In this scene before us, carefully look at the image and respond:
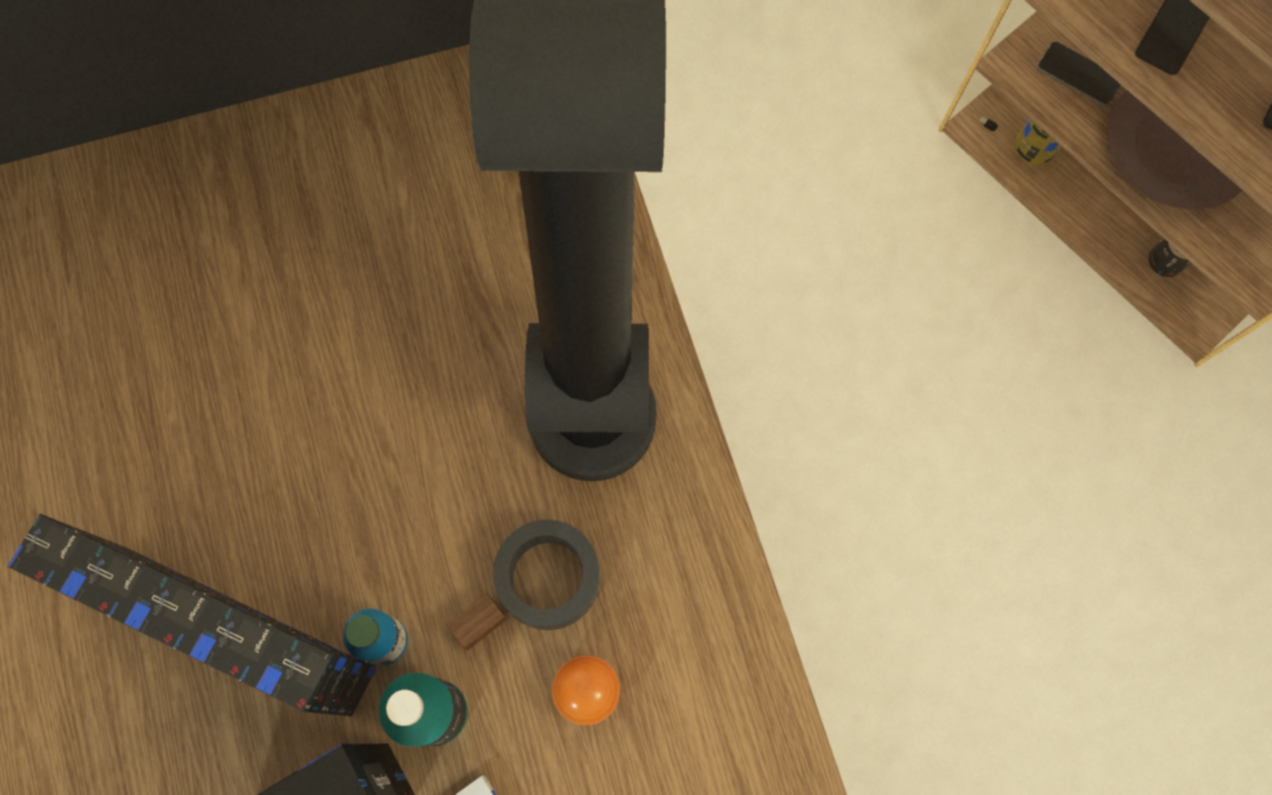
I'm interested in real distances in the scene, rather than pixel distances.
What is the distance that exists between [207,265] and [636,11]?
2.641 ft

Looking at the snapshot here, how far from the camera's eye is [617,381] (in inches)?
42.10

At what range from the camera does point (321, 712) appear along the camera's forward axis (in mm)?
1059

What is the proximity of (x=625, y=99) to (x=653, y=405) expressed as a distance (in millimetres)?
594

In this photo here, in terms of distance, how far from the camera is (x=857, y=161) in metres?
2.300

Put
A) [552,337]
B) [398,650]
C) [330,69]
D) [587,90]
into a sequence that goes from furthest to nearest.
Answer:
[330,69] > [398,650] > [552,337] > [587,90]

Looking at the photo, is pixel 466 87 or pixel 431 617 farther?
pixel 466 87

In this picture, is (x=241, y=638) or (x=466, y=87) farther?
(x=466, y=87)

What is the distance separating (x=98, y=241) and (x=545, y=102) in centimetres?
85.9

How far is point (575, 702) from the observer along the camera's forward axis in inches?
44.57

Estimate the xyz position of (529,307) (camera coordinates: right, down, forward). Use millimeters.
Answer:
(-122, -103, 1314)

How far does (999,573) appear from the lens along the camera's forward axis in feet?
6.781

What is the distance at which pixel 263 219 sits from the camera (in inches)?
52.83

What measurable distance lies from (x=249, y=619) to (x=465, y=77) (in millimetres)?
710

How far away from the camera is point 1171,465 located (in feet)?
6.983

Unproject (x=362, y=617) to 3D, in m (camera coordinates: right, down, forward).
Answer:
(-0.263, 0.211, 1.106)

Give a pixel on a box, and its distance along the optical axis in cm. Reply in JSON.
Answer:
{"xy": [193, 618], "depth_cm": 102.1}

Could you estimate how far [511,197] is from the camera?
4.442 feet
